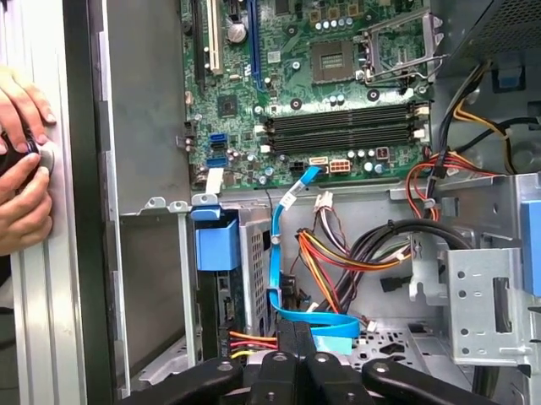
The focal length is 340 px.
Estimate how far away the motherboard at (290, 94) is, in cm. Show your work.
Actual size ≈ 24.1 cm
Opposite edges: (185, 94), (429, 94)
Apparent size = 429 - 185 = 244 px
Distance from the camera = focal length * actual size / apparent size = 340 * 24.1 / 244 = 33.6 cm
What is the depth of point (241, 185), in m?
0.347
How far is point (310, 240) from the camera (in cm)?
28.4
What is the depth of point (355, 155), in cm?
31.8
